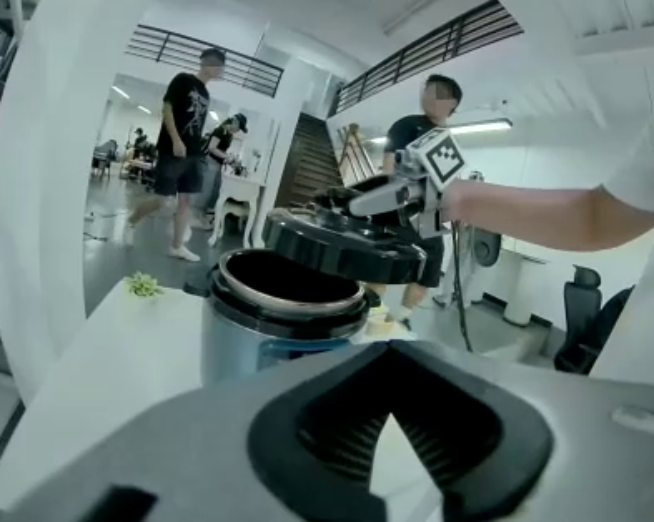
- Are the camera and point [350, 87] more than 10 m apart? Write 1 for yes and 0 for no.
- 0
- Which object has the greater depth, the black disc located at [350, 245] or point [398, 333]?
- Point [398, 333].
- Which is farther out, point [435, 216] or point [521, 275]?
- Point [521, 275].
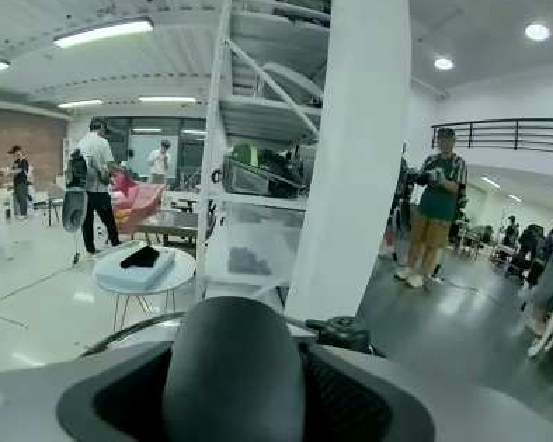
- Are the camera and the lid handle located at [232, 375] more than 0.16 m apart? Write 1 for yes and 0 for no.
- 0
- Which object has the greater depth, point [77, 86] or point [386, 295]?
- Point [77, 86].
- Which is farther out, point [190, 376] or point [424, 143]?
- Point [424, 143].
